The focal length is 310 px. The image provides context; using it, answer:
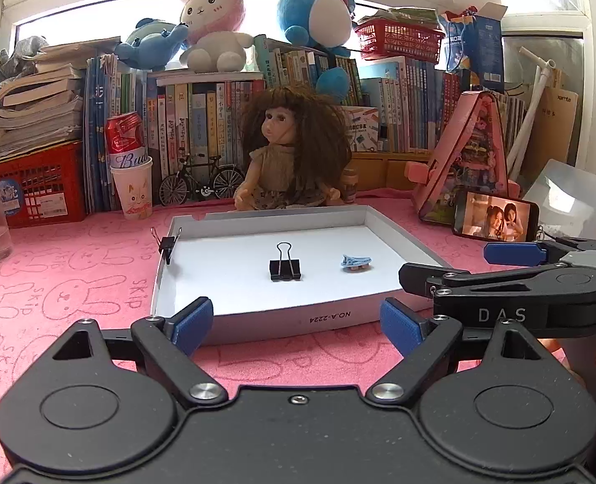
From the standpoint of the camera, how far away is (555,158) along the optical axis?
58.1cm

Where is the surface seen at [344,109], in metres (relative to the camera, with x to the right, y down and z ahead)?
(0.095, -0.273, 0.595)

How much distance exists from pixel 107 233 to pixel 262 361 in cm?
36.6

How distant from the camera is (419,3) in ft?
2.215

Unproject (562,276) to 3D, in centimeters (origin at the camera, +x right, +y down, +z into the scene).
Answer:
(11.9, 1.8, 10.1)

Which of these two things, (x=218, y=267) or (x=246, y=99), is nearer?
(x=218, y=267)

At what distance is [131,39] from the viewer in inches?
18.75

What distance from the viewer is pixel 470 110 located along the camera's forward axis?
0.423 m

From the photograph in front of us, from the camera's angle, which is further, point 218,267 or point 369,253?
point 369,253

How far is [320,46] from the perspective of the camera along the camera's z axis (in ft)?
1.943

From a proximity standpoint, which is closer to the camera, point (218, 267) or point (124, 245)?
point (218, 267)

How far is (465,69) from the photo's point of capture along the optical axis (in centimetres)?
63.0

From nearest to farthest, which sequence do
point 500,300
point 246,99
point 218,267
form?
point 500,300 → point 218,267 → point 246,99

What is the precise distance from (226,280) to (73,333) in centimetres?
26.3

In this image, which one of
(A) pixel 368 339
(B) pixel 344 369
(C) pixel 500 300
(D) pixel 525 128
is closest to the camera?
(C) pixel 500 300

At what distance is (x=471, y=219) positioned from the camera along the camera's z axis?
47.1cm

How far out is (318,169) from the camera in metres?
0.510

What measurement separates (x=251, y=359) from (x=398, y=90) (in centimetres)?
63.6

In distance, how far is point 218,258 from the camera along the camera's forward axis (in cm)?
38.1

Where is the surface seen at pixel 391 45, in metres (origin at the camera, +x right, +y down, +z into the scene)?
(0.219, -0.456, 0.598)

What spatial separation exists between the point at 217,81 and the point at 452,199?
19.30 inches

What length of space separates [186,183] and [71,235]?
0.787ft

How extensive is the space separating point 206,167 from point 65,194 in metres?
0.291
